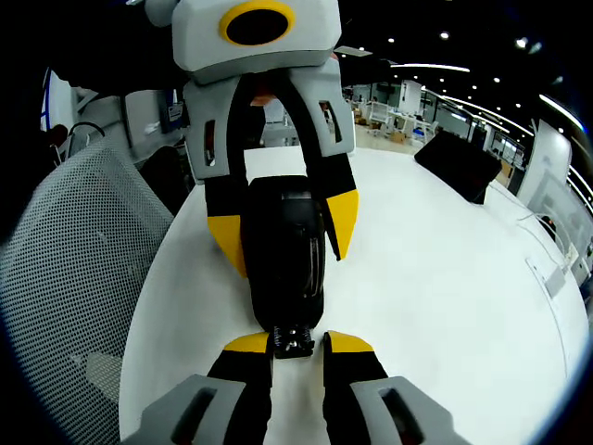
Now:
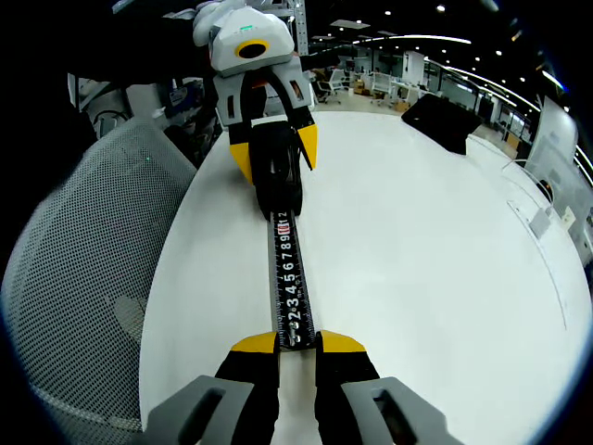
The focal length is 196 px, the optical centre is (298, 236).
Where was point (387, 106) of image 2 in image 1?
[383, 136]
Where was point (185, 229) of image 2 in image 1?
[152, 318]
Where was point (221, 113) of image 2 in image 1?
[194, 155]
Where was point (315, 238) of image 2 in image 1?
hidden
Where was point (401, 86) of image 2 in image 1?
[398, 116]
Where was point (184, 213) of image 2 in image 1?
[151, 289]
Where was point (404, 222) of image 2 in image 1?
[439, 321]
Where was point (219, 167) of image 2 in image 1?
[199, 218]
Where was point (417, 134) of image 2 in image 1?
[432, 178]
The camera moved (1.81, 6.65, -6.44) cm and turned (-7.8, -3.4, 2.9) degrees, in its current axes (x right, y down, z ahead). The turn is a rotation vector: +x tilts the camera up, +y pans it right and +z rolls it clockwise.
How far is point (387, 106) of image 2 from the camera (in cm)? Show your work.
Same point in image 1: (383, 136)
Lens distortion: too large to triangulate
Depth by eye ≈ 311.4 cm
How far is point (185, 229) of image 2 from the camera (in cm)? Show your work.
Same point in image 1: (152, 318)
Lens distortion: too large to triangulate
Depth by eye ≈ 20.4 cm
